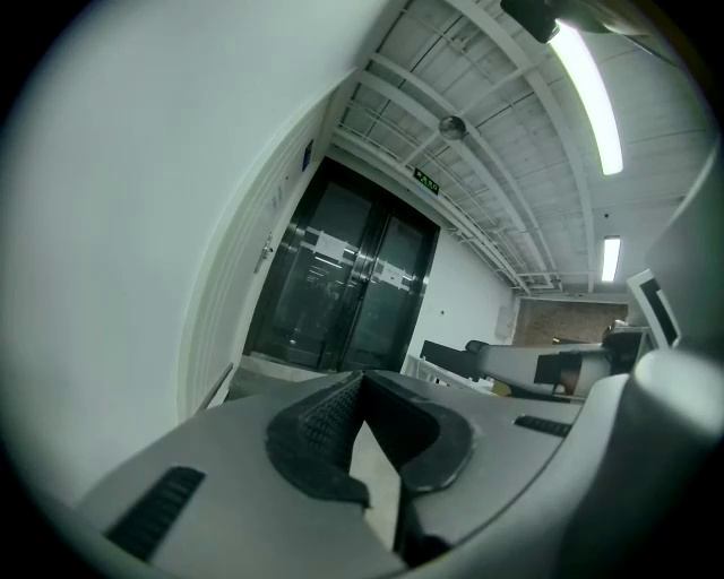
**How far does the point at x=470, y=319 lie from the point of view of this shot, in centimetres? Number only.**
265.0

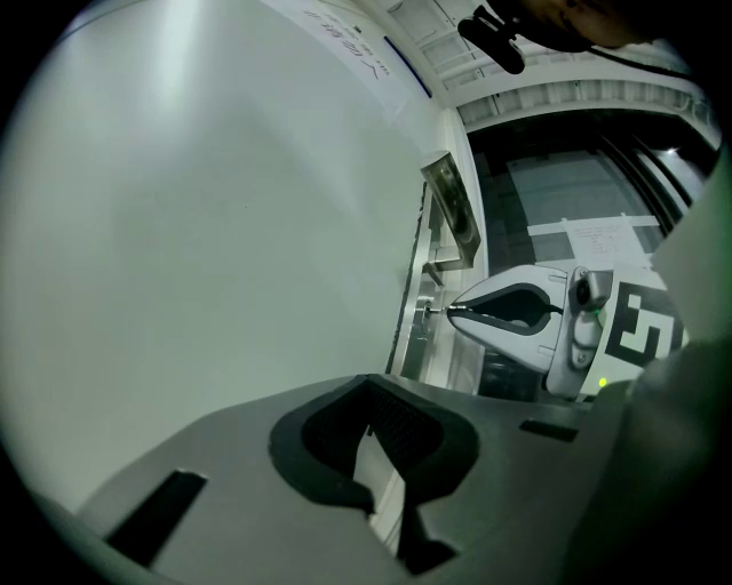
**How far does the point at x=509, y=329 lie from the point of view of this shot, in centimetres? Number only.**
12.3

